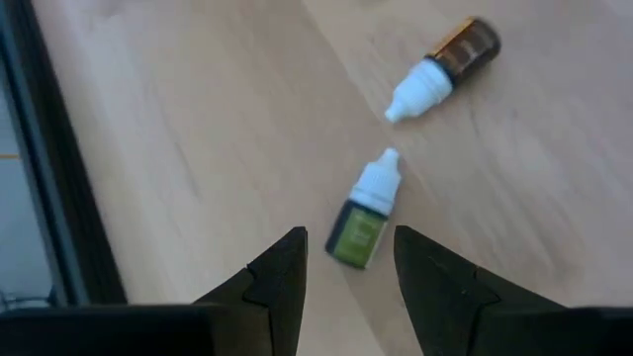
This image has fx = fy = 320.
Input: Is the white cap near (421,90) less than 10 cm away from the gripper tips or not?
(a) Yes (b) No
Output: (a)
